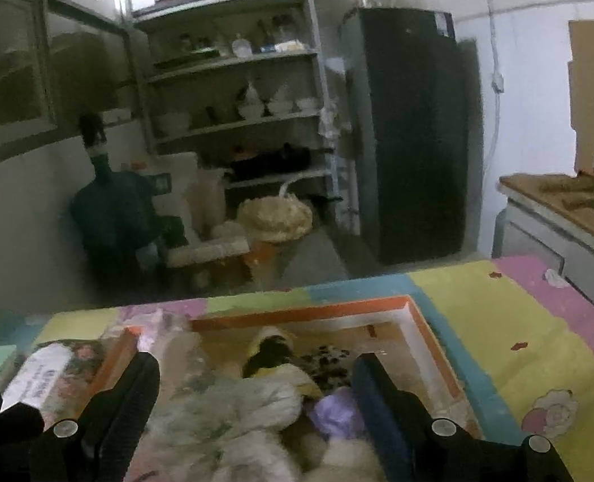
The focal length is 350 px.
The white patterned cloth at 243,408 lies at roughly 189 mm from the camera.
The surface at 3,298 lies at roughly 541 mm from the camera.
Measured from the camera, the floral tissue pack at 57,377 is 221 mm away.
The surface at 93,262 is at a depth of 957 mm.
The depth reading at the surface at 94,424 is 68 mm.
